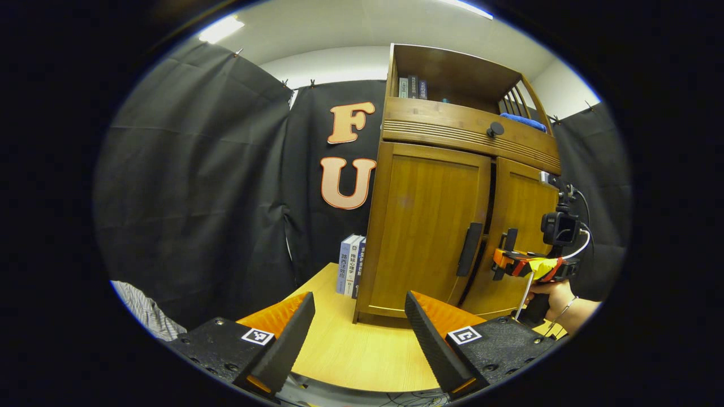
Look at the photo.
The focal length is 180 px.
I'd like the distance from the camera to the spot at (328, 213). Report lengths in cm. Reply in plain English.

Somewhere near 110.2 centimetres.

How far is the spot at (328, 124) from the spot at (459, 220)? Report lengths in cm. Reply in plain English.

approx 103.4 centimetres

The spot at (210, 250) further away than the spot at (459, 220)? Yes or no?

Yes

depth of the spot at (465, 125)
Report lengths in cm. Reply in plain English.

Its depth is about 36.0 centimetres.

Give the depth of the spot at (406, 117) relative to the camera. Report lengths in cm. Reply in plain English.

Its depth is about 39.2 centimetres.

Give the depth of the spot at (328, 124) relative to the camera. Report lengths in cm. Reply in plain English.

It's about 105.4 centimetres away.

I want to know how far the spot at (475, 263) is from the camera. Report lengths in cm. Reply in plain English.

Maybe 37.9 centimetres.

